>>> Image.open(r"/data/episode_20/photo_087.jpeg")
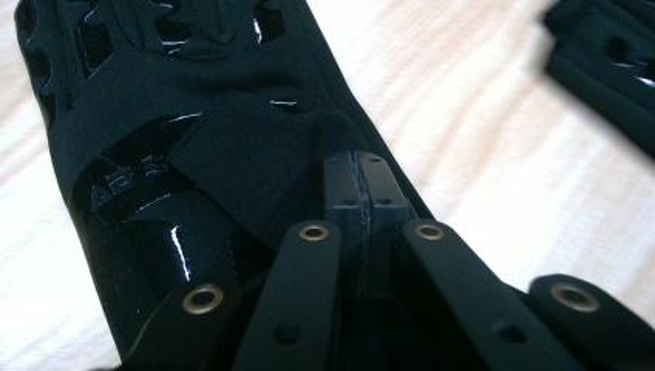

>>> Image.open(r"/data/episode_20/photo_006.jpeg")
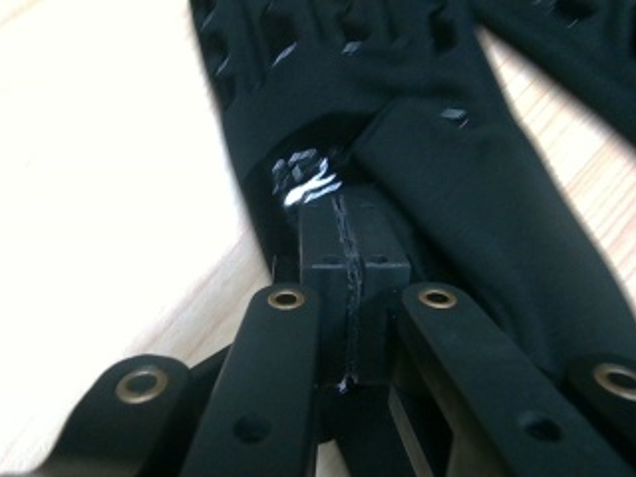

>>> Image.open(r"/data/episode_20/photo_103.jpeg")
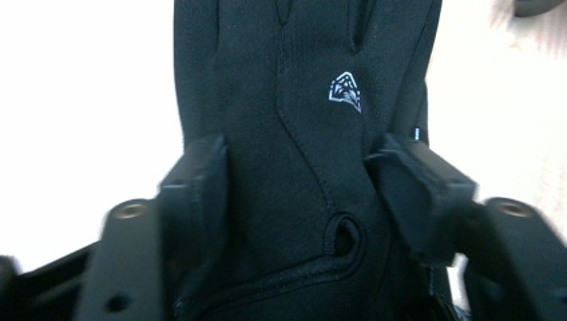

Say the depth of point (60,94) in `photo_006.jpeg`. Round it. ~14cm.
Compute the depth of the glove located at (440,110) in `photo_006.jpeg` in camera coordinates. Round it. ~14cm.
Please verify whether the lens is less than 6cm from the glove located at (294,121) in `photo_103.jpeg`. No.
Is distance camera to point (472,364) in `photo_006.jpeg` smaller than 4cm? No.
